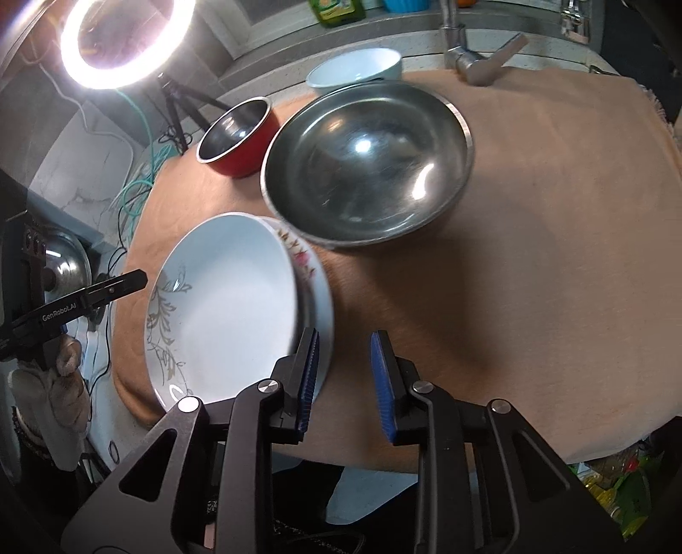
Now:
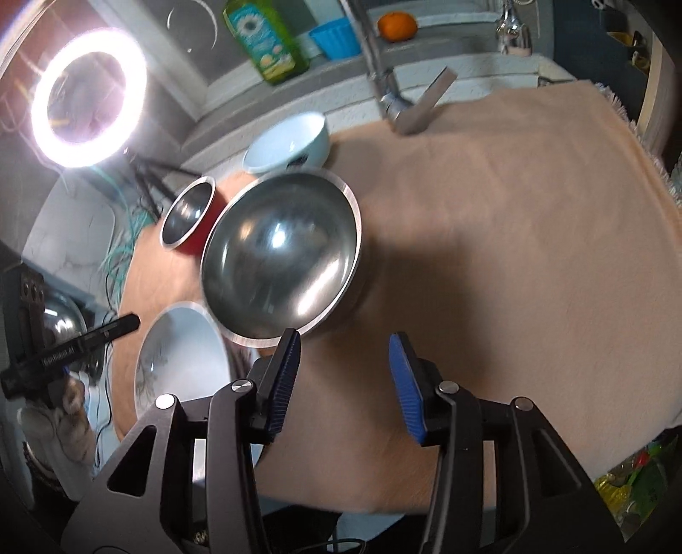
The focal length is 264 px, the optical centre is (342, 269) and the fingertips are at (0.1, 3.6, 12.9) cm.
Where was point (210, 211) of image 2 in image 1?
[261, 129]
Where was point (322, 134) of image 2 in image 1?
[397, 65]
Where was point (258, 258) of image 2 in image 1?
[336, 159]
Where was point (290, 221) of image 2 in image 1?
[377, 128]
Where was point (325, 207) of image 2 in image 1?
[421, 118]
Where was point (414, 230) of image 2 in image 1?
[493, 164]
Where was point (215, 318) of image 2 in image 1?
[275, 215]
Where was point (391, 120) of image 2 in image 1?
[459, 70]
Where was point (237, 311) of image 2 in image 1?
[306, 210]
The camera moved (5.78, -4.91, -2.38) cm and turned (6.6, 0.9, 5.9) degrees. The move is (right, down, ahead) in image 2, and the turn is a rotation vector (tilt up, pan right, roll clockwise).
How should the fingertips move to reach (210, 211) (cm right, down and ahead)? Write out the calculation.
In image 1: (261, 129)
Lens distortion: too large to triangulate
Depth ~ 28.0 cm
Right of the camera ~ -15.8 cm
Down from the camera ~ -7.0 cm
From the fingertips = (right, down, depth) - fingertips = (-15.8, -7.0, 28.0) - (0.1, 3.6, 12.9) = (-15.9, -10.6, 15.1) cm
If I closed now, would that point be between the fingertips? no
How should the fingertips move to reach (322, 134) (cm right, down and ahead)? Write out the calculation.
In image 1: (397, 65)
Lens distortion: too large to triangulate
Depth ~ 25.3 cm
Right of the camera ~ -2.2 cm
Down from the camera ~ -14.4 cm
From the fingertips = (right, down, depth) - fingertips = (-2.2, -14.4, 25.3) - (0.1, 3.6, 12.9) = (-2.3, -18.0, 12.4) cm
If I closed now, would that point be between the fingertips? no
